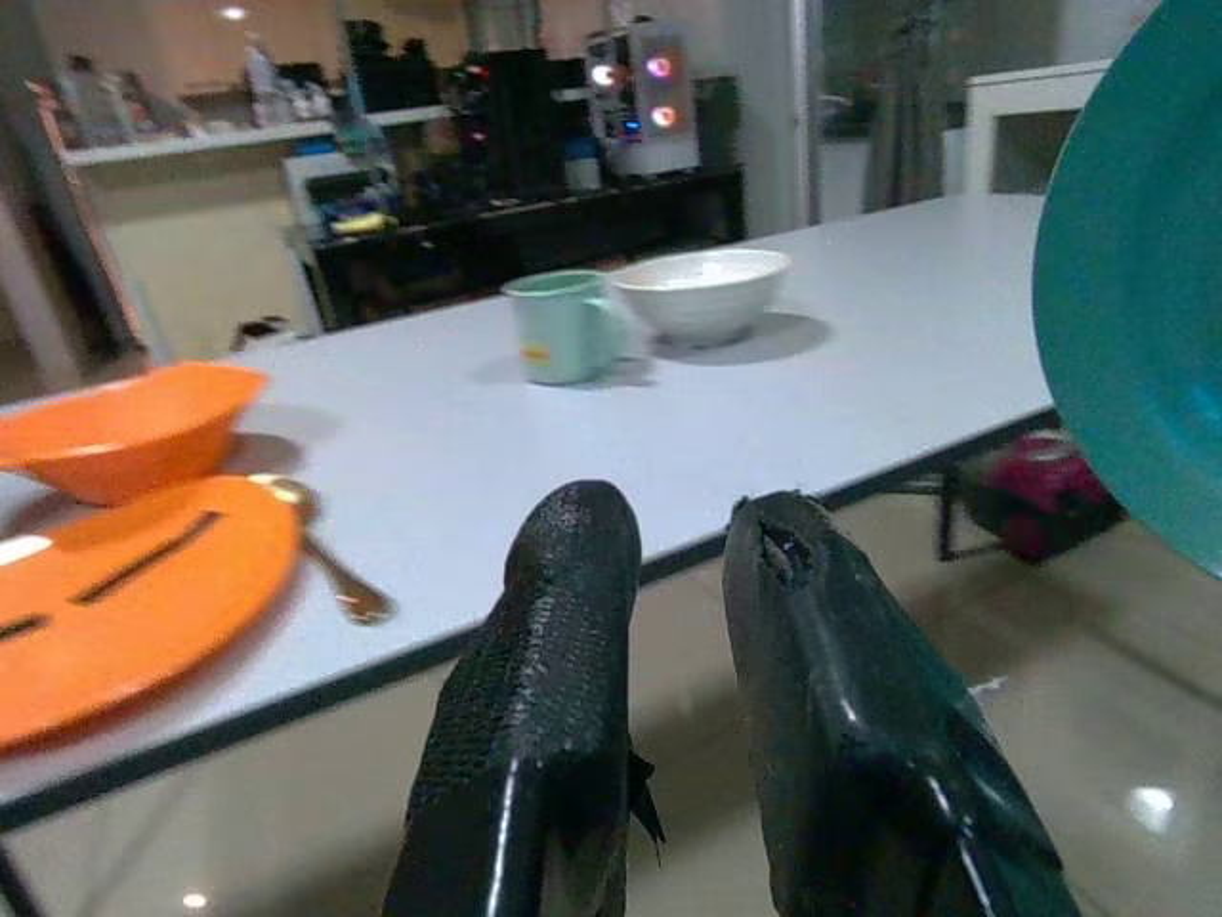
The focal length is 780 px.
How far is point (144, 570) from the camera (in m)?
0.403
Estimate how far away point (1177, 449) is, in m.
0.252
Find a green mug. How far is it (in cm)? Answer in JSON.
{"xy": [575, 335], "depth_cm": 60.3}
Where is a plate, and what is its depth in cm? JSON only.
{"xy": [1131, 228], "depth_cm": 25.1}
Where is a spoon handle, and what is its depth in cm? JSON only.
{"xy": [363, 602], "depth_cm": 35.3}
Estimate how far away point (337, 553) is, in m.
0.404
